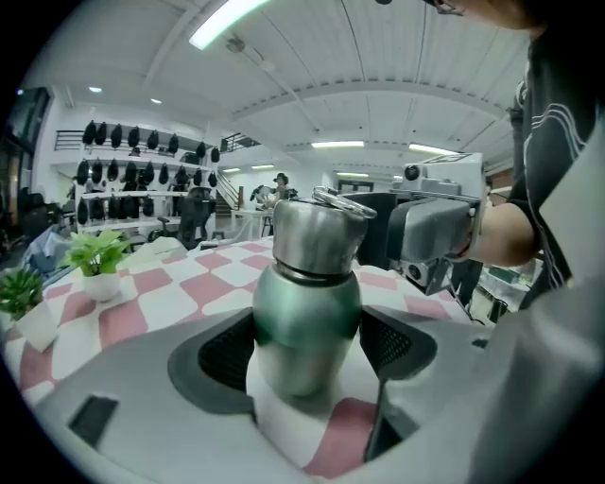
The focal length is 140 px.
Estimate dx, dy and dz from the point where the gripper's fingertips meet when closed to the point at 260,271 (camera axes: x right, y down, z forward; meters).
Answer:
(-0.099, 0.012, 0.168)

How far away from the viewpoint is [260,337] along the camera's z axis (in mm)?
87

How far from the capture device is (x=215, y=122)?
2067 millimetres

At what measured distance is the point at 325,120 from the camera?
2.52 meters

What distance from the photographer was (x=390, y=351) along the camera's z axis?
2.86 inches

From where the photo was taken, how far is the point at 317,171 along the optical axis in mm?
4648

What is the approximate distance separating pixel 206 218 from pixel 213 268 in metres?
1.77

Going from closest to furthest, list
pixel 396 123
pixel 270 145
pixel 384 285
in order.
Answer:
pixel 384 285, pixel 396 123, pixel 270 145

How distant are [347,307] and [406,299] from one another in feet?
0.72

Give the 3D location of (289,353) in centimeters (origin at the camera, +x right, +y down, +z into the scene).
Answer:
(-1.0, 7.3, 7.7)

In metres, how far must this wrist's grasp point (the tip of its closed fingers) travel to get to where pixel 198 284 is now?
0.20

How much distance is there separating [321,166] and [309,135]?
1.38m

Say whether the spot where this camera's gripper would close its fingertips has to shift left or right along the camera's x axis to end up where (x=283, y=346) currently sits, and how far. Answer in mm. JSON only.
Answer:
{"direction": "left", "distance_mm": 22}

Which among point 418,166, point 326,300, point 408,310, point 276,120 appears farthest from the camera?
point 276,120

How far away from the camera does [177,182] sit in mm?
1530

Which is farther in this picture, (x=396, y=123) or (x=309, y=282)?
(x=396, y=123)

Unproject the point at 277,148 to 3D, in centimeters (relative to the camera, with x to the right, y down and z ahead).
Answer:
(-86.2, -281.6, 394.0)

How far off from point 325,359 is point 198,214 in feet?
6.23

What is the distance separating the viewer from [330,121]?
8.308ft

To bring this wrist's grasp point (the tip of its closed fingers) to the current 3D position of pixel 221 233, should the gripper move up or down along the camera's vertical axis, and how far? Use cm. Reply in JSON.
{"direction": "up", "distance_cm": 11.8}

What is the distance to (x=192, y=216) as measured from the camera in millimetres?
1373

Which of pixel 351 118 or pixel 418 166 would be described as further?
pixel 351 118

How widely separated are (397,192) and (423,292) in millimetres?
112

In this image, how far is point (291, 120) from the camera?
2.64m

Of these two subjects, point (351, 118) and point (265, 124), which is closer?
point (351, 118)

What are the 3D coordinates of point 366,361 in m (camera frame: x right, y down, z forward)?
(0.060, 0.120, 0.109)

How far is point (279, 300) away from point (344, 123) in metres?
3.63
